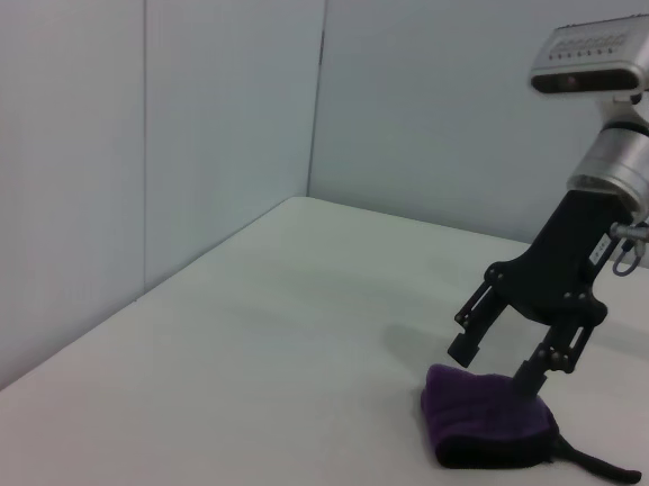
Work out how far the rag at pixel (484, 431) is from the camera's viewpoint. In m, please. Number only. 0.494
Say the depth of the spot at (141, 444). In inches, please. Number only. 18.7
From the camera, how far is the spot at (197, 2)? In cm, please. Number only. 64.2
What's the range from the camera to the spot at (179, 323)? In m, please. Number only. 0.631
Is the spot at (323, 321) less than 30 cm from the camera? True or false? False.
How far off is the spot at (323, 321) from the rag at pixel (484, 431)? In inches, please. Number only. 8.4
